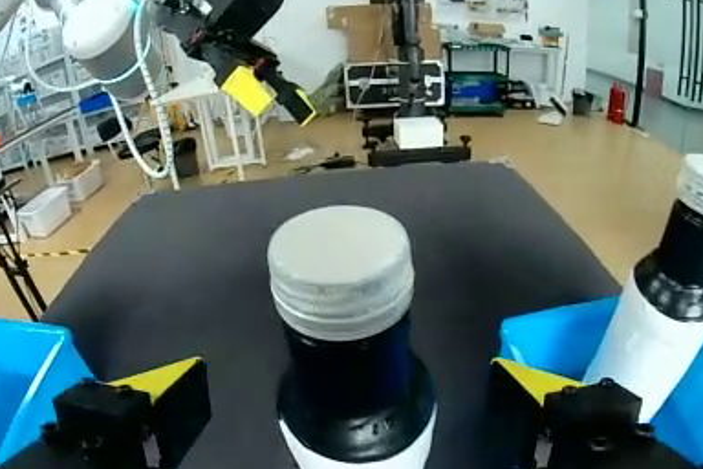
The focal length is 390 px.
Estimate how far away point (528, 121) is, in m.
3.43
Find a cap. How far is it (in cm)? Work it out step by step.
Location: (339, 259)
Endpoints: (272, 282), (410, 264)
Size in the image = sqrt((410 - 272)^2 + (282 - 264)^2) = 139 px
Real size ≈ 3.6 cm
Depth = focal length * real size / size in the image = 390 * 3.6 / 139 = 10.1 cm
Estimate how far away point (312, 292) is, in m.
0.09
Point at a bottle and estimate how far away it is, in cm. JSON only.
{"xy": [669, 305], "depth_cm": 14.7}
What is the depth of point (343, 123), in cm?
362.4
